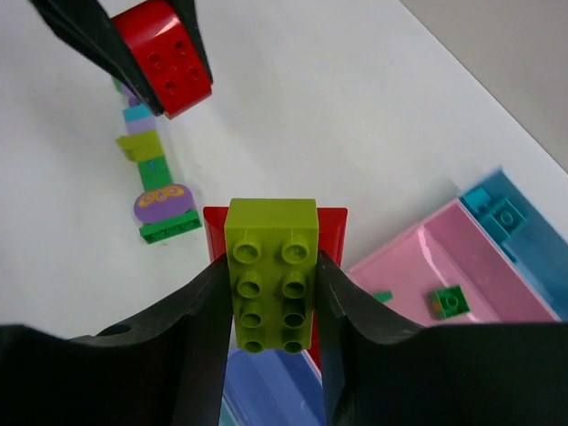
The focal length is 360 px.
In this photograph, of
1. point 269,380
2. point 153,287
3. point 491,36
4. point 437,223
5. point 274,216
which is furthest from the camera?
point 491,36

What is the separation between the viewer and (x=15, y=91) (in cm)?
46.1

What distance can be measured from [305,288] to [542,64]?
508 mm

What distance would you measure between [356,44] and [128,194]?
15.65 inches

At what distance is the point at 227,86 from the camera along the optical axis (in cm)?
49.5

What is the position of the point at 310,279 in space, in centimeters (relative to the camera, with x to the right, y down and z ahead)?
(1.0, 2.5, 13.2)

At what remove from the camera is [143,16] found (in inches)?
7.75

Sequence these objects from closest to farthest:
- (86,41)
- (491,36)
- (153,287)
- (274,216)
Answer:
1. (274,216)
2. (86,41)
3. (153,287)
4. (491,36)

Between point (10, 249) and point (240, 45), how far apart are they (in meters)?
0.394

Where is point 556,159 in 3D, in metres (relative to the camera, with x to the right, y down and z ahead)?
(0.386, -0.075, 0.499)

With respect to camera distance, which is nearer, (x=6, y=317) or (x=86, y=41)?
(x=86, y=41)

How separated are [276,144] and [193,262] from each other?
183 millimetres

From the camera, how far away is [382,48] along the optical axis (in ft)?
1.805

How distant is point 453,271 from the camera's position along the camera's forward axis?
42.0cm

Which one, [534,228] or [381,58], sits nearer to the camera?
[534,228]

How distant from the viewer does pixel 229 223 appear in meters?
0.123

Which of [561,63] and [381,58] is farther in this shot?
[381,58]

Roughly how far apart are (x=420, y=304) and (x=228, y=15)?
49.0cm

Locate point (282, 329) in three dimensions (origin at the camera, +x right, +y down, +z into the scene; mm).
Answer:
(-1, 47, 145)

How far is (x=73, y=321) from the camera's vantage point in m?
0.367

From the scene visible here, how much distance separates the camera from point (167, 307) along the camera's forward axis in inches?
3.53

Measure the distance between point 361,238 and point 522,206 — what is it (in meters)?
0.182

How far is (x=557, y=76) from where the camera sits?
446mm
